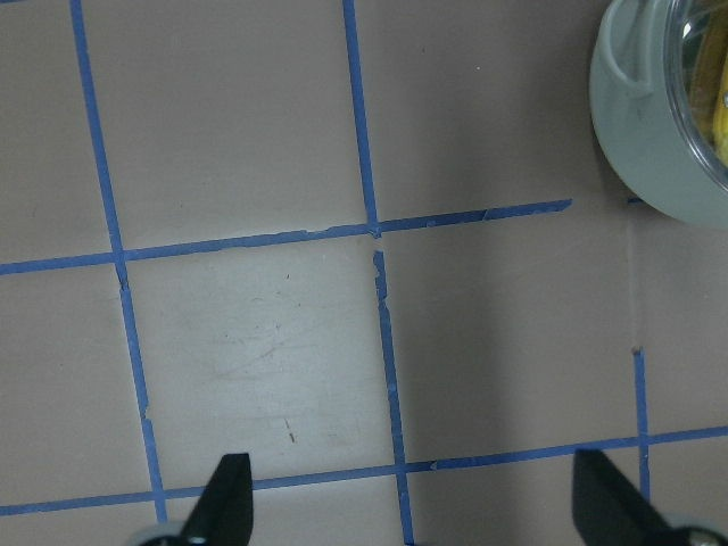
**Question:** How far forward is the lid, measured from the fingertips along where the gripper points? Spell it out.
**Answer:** Twenty-nine centimetres

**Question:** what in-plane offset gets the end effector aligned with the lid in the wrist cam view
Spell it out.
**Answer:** Twenty-five centimetres right, then twenty-two centimetres up

